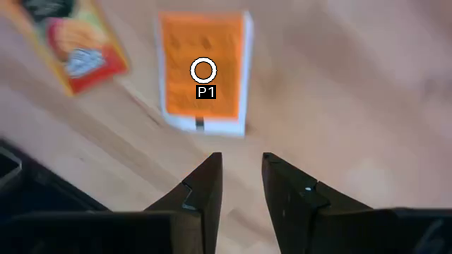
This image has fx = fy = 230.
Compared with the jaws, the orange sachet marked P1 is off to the left.
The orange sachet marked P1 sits 15.9 centimetres from the camera.
